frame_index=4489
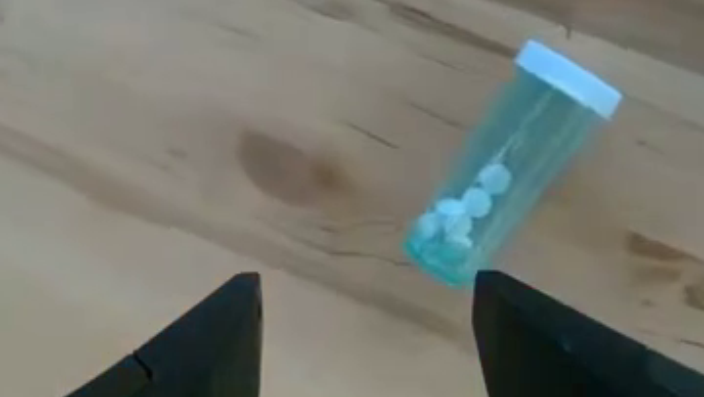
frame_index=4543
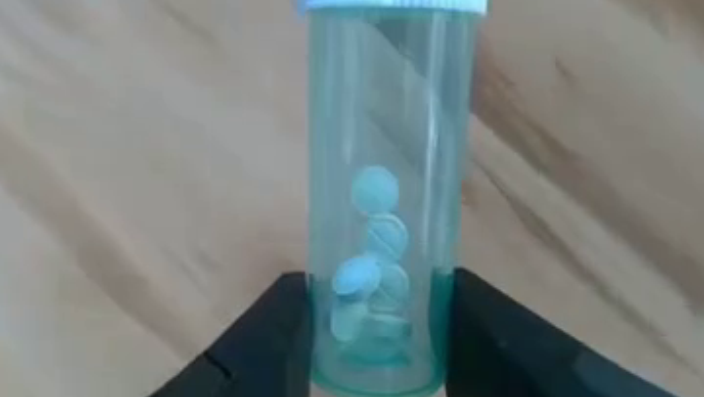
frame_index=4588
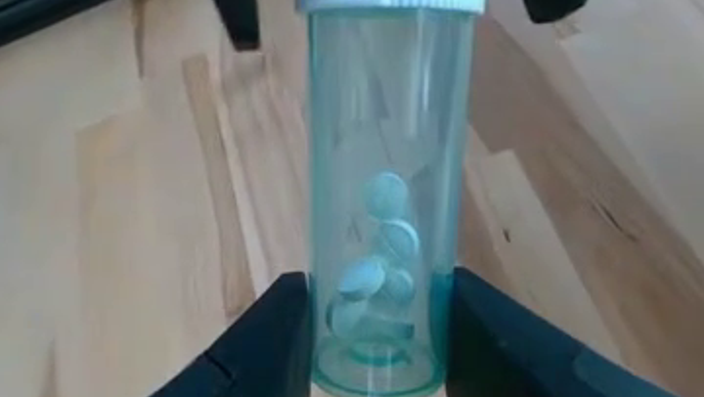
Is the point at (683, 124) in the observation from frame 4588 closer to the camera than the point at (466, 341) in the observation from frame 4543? no
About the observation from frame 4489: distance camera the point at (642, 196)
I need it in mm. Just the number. 175
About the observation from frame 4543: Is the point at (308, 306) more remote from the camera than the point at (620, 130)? no
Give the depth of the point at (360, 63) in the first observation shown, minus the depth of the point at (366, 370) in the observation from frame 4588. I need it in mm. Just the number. 84
